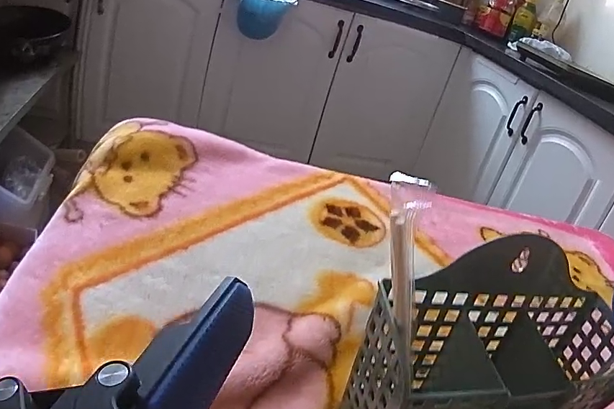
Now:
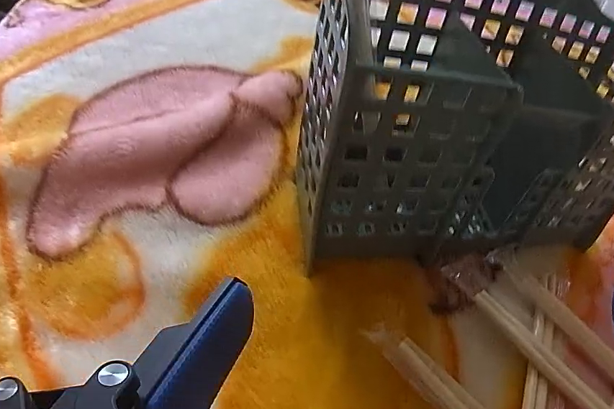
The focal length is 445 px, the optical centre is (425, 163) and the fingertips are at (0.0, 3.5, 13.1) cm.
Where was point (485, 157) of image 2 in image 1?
out of view
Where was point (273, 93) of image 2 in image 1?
[319, 340]
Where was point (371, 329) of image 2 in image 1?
out of view
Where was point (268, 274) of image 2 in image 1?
out of view
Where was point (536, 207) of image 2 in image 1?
out of view
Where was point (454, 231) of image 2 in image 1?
out of view
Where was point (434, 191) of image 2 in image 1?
out of view
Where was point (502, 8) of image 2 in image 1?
[501, 302]
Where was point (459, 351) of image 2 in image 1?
out of view
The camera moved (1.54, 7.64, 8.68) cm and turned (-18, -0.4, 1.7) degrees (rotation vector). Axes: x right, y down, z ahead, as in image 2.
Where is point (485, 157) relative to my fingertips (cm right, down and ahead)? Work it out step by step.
In image 1: out of view, so can't triangulate
Depth by eye ≈ 17.0 cm
Right of the camera = (x − centre x) × depth / focal length = (485 − 425) × 17.0 / 445 = 2.3 cm
Down from the camera = (y − centre y) × depth / focal length = (157 − 163) × 17.0 / 445 = -0.2 cm
Offset = (right, down, depth) − fingertips = (2.3, -0.2, 17.0) − (0.0, 3.5, 13.1) = (2.3, -3.7, 3.9) cm
Between the fingers? no
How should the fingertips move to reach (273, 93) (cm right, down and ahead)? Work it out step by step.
In image 1: (319, 340)
Lens distortion: too large to triangulate
Depth by eye ≈ 26.0 cm
Right of the camera ≈ -9.4 cm
Down from the camera ≈ -4.3 cm
Offset = (right, down, depth) − fingertips = (-9.4, -4.3, 26.0) − (0.0, 3.5, 13.1) = (-9.4, -7.8, 12.9) cm
Between the fingers? no
